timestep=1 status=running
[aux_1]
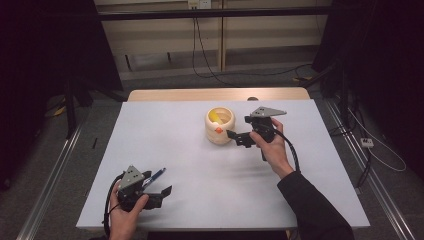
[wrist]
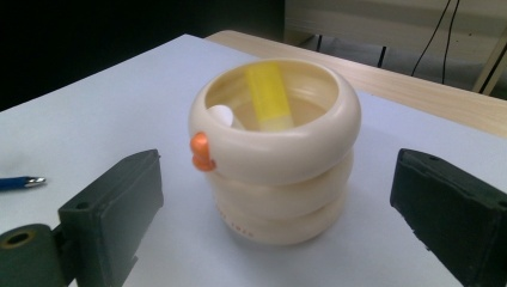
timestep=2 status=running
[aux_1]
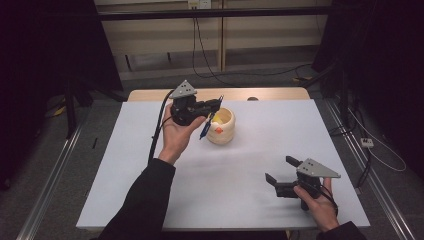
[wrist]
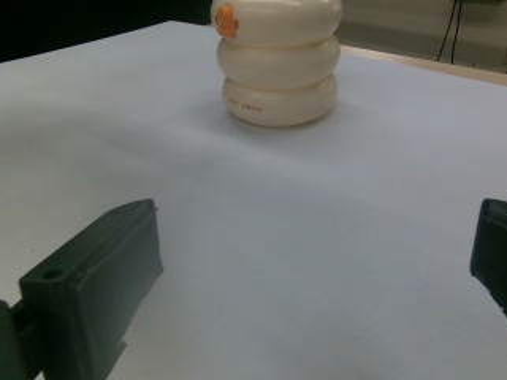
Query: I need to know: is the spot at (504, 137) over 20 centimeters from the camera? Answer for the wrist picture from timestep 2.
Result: yes
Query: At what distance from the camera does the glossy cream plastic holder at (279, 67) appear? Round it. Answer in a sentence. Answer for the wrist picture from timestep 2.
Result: From the lens, the glossy cream plastic holder at (279, 67) is about 25 centimeters away.
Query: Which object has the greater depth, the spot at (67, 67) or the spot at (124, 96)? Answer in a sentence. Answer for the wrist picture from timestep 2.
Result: In terms of distance to the camera, between the spot at (67, 67) and the spot at (124, 96) the larger belongs to the spot at (67, 67).
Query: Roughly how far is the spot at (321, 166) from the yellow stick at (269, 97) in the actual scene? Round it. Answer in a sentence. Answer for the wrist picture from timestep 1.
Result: Measured point to point, the spot at (321, 166) and the yellow stick at (269, 97) are 7 centimeters apart.
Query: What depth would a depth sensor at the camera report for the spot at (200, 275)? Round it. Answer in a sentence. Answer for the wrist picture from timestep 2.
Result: Measured from the camera, the spot at (200, 275) is 17 centimeters away.
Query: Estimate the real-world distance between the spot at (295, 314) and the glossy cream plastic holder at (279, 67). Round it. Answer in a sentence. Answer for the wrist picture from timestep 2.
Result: The real-world distance between the spot at (295, 314) and the glossy cream plastic holder at (279, 67) is approximately 18 centimeters.
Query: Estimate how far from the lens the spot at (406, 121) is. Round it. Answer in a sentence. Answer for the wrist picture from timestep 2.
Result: Looking through the camera, the spot at (406, 121) is about 28 centimeters away.
